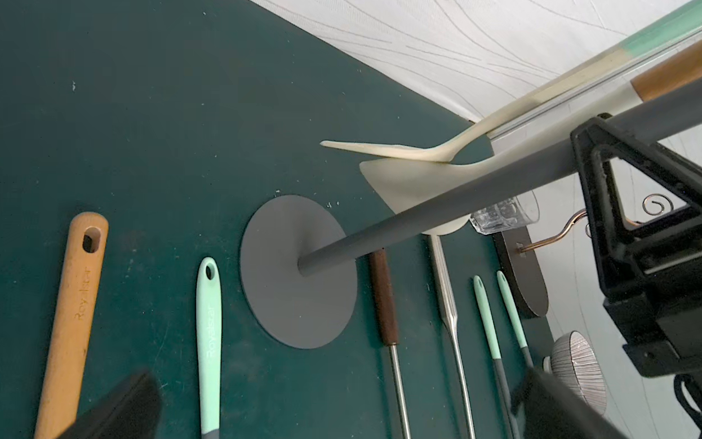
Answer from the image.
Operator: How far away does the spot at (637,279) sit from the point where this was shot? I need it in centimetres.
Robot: 16.5 centimetres
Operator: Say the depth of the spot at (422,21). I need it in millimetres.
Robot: 541 millimetres
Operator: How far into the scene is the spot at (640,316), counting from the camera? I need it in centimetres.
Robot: 16.6 centimetres
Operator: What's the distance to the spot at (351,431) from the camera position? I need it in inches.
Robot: 14.2 inches
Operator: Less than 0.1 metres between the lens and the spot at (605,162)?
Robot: no
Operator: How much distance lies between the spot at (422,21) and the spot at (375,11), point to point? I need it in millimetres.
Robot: 78 millimetres
